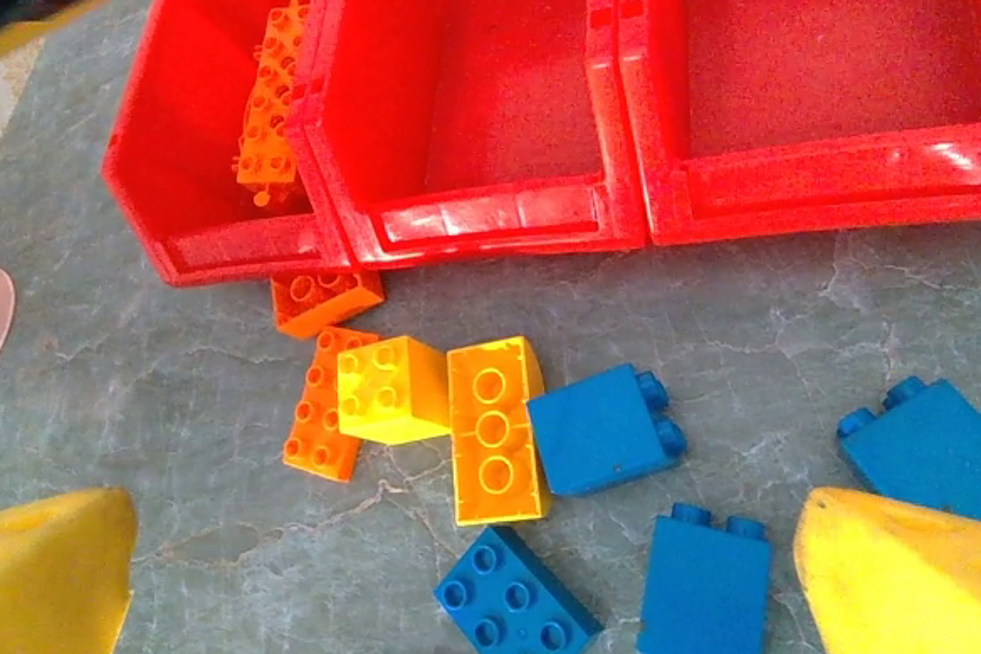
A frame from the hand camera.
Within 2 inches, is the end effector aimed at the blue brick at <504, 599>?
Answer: no
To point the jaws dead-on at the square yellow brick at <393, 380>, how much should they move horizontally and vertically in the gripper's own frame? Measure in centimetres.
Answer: It's 2.7 centimetres to the left and 7.0 centimetres down.
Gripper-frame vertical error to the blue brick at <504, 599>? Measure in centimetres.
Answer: The gripper's vertical error to the blue brick at <504, 599>, expressed in its own frame, is 11.7 centimetres down.
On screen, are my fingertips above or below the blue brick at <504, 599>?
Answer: The fingertips appear above the blue brick at <504, 599> in the photo.
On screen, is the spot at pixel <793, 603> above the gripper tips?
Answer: No.
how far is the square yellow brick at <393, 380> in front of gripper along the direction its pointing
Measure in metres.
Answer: It's 0.133 metres.
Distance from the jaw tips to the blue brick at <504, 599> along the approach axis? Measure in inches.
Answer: About 3.0 inches along the axis.
